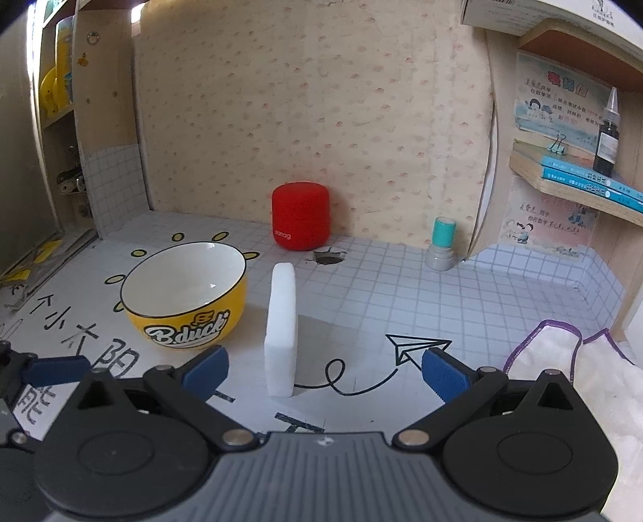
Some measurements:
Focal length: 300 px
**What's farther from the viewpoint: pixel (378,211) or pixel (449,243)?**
Pixel (378,211)

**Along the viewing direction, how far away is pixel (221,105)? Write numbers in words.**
Fifteen inches

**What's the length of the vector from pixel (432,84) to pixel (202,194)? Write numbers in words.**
Sixteen inches

